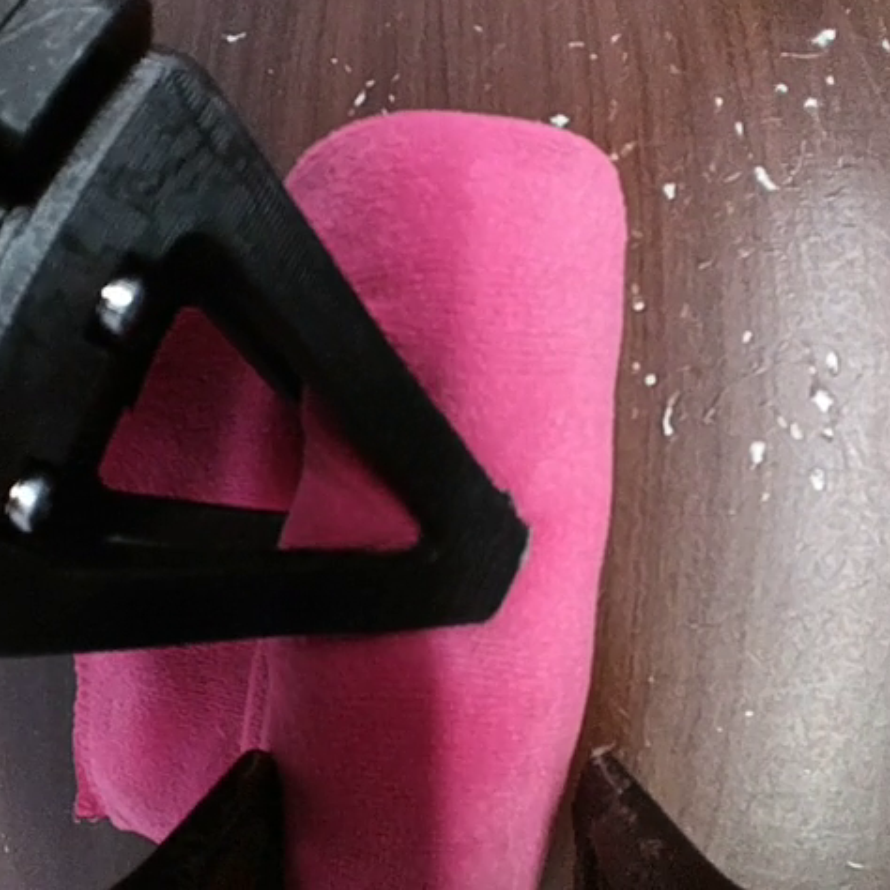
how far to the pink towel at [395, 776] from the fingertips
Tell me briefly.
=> Distance from the claw tips to the pink towel at [395, 776] is estimated at 0.008 meters.
